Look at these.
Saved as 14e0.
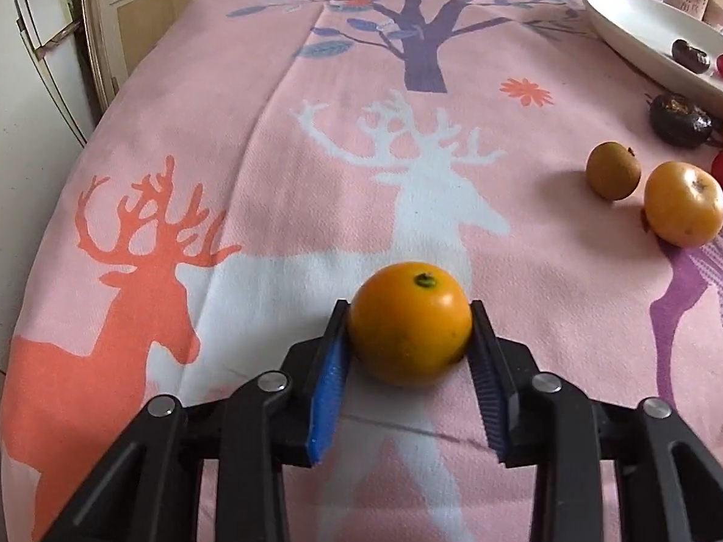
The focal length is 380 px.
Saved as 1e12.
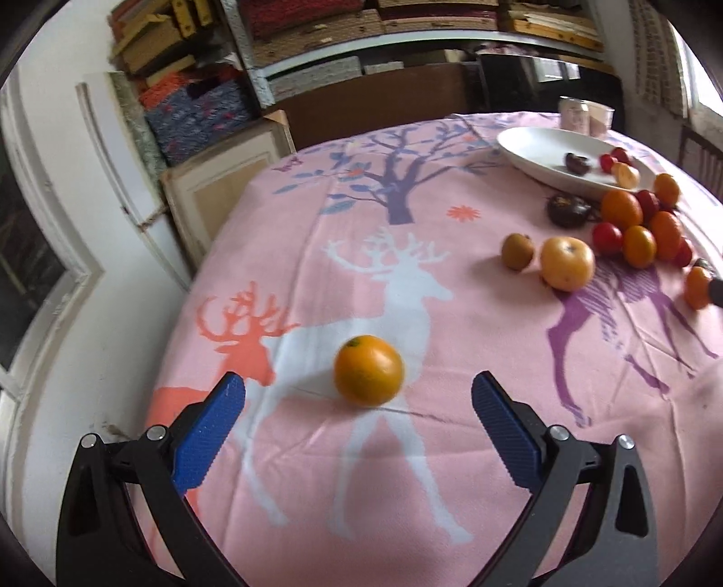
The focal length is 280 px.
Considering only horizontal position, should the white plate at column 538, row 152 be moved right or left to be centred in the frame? left
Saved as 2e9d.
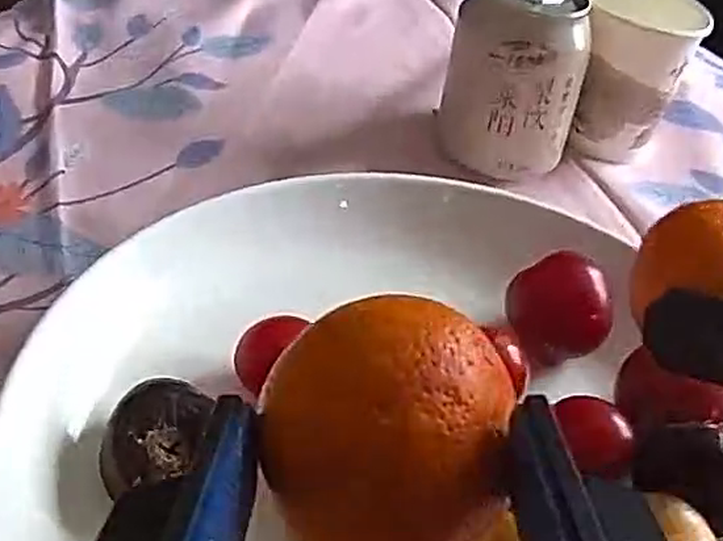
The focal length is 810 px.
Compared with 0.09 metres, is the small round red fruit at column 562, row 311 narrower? yes
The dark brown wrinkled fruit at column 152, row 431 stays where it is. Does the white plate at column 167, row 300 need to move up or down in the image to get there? down
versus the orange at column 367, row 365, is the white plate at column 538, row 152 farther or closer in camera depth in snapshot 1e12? farther
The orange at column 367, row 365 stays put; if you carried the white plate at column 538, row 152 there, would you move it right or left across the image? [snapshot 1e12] left
